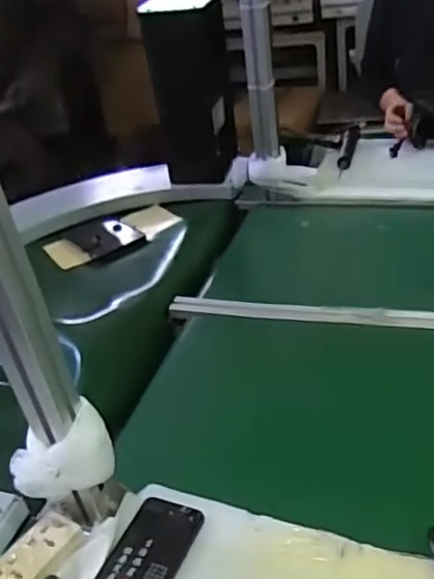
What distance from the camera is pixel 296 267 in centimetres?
138.3

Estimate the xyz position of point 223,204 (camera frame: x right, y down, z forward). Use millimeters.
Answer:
(17, -192, 1462)

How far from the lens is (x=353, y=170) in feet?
4.805

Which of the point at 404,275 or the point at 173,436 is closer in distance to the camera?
the point at 173,436

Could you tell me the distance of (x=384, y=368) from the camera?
816 mm

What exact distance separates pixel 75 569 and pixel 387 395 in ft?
1.471

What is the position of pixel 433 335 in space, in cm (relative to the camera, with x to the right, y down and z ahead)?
(28.4, 6.0, 79.3)

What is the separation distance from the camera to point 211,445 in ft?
2.697

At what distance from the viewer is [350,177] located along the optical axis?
1438 millimetres

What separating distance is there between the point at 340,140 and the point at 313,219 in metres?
0.389

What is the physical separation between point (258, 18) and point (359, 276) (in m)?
0.547

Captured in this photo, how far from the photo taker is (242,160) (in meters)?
1.398

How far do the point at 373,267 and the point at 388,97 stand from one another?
1.929ft

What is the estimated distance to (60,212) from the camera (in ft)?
4.795

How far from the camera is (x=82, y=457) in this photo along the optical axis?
62.1 cm

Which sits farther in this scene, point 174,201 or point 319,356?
point 174,201

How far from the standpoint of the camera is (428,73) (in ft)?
4.886

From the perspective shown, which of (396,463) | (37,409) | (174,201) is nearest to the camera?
(37,409)

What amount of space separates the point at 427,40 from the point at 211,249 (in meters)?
0.701

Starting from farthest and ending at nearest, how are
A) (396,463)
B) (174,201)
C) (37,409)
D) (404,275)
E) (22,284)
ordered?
(174,201) → (404,275) → (396,463) → (37,409) → (22,284)

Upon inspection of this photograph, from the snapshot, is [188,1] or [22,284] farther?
[188,1]

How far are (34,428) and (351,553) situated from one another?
1.137ft

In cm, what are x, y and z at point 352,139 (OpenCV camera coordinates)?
(34.5, -37.6, 160.7)
